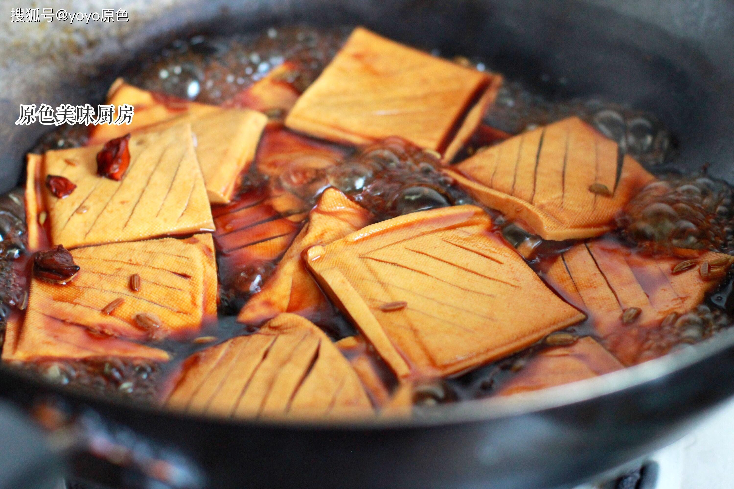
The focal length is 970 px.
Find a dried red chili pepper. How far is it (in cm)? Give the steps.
Position in the image: (114, 158)
Edge pixels: (106, 177), (125, 134)
Span in pixels = sqrt((125 - 106)^2 + (177 - 134)^2) = 47 px
True span ≈ 1.6 cm
Distance from the camera = focal length * true span / span in pixels = 970 * 1.6 / 47 = 33.0 cm
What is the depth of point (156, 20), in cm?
38.0
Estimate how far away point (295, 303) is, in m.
0.29
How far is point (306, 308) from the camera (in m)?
0.29
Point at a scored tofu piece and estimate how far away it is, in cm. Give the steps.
Position in the image: (437, 291)
Edge pixels: (307, 262), (582, 319)
Span in pixels = sqrt((582 - 307)^2 + (319 - 262)^2) = 281 px
True span ≈ 8.2 cm
Distance from the camera = focal length * true span / span in pixels = 970 * 8.2 / 281 = 28.3 cm
